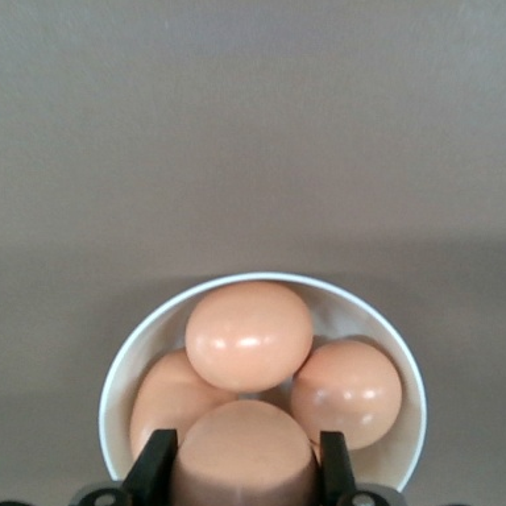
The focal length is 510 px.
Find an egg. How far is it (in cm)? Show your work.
Location: (245, 482)
Endpoints: (171, 489), (314, 489)
Apparent span = 314 - 171 = 143 px
Physical span ≈ 3.7 cm
Depth = focal length * physical span / apparent span = 510 * 3.7 / 143 = 13.2 cm
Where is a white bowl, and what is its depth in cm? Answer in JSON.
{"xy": [406, 384], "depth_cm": 20.0}
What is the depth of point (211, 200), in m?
0.204
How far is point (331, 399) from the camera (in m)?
0.178
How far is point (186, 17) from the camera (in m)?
0.187
